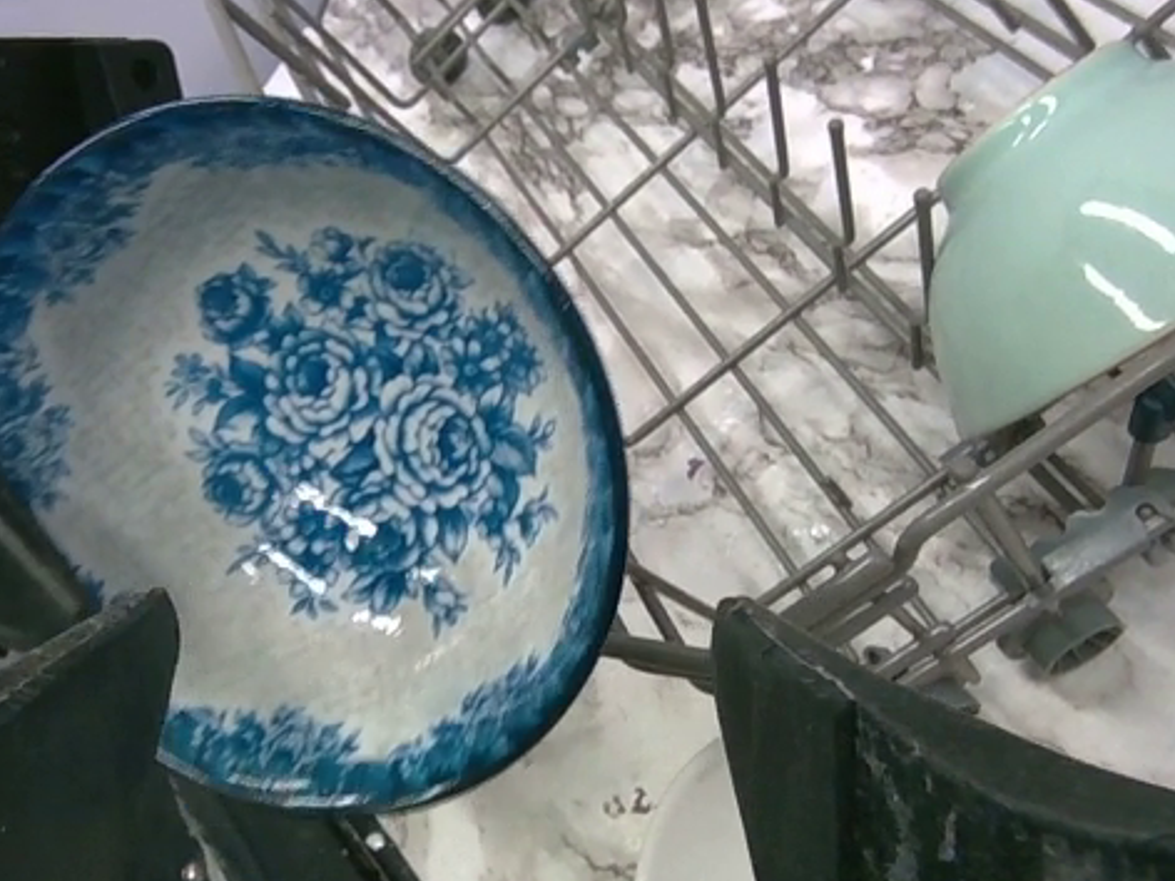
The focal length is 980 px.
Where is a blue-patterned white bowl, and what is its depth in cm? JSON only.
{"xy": [287, 386], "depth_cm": 19.3}
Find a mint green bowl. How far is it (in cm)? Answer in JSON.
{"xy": [1106, 212], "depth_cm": 20.9}
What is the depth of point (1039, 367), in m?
0.221
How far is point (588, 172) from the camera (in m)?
0.507
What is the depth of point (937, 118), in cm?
39.6
